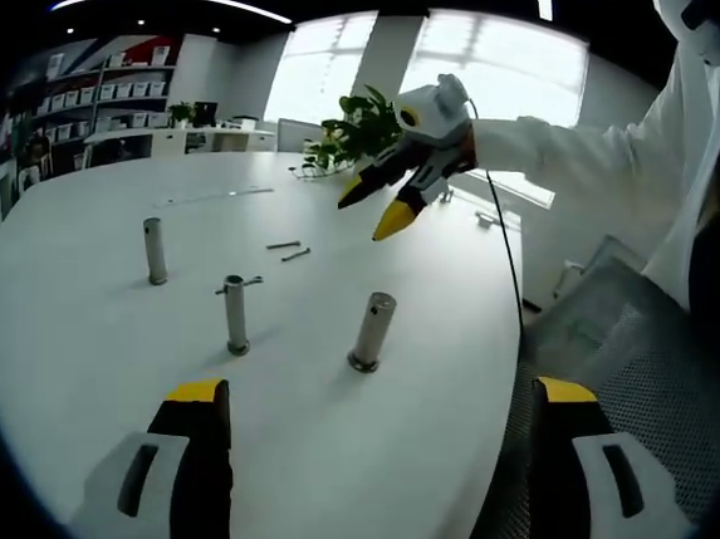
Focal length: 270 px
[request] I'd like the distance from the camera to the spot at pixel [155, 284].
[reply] 8.4 in
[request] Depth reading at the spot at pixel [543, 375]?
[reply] 9.0 in
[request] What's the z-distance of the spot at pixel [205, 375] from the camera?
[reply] 6.2 in
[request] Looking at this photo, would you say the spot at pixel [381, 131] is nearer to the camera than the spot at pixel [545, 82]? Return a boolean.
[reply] true
